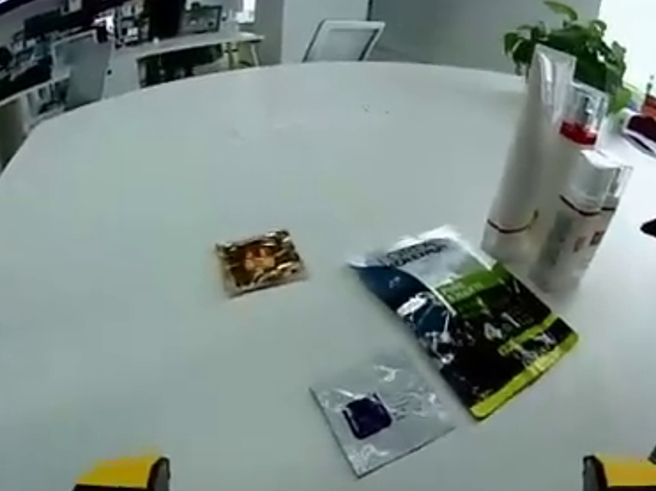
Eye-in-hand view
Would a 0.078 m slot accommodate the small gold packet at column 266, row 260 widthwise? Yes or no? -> yes
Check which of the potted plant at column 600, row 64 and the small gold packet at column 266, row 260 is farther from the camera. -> The potted plant sits farther back.
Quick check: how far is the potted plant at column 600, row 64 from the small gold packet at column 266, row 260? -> About 96.8 cm, straight-line.
